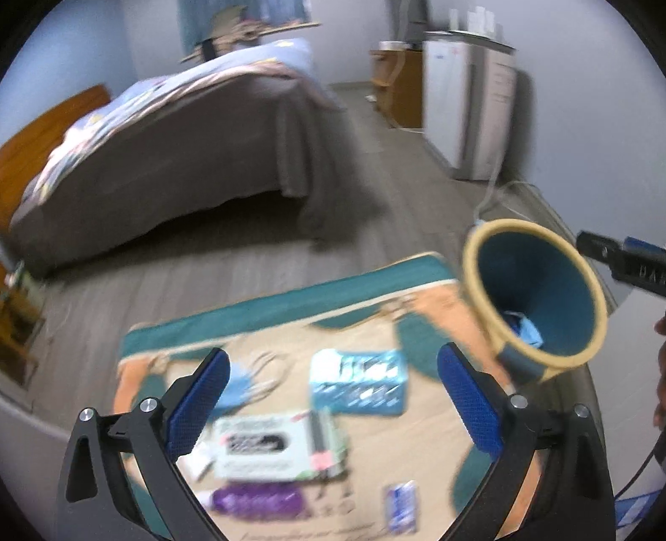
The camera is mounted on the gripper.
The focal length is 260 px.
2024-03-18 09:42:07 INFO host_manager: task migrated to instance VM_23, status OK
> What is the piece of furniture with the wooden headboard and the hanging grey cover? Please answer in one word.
Bed
> If I drew a straight line from pixel (359, 213) to the bed at (174, 166), how long would it be? (Unit: mm) Number only.
595
> The bed at (174, 166) — depth? (Unit: mm) Number only.
609
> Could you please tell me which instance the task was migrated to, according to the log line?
The task was migrated to instance VM_23.
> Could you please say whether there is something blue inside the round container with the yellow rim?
Yes, there is.
> What's the distance from my viewpoint to pixel (393, 329)? (Unit: mm) Number only.
288
> distance from camera to pixel (228, 296)? (Unit: mm) Number only.
654
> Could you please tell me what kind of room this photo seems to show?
It appears to be a bedroom with a grey wood-look floor.
